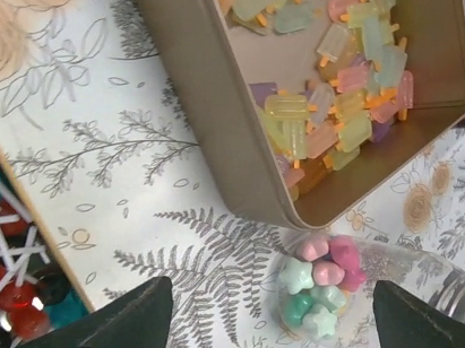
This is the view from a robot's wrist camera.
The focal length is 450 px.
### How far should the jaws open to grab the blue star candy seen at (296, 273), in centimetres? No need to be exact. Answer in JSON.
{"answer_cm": 2}

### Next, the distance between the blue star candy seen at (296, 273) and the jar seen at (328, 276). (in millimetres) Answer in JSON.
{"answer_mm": 20}

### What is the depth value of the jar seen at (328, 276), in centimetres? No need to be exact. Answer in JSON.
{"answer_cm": 28}

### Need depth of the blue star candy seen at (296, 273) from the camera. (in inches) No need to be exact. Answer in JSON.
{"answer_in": 11}

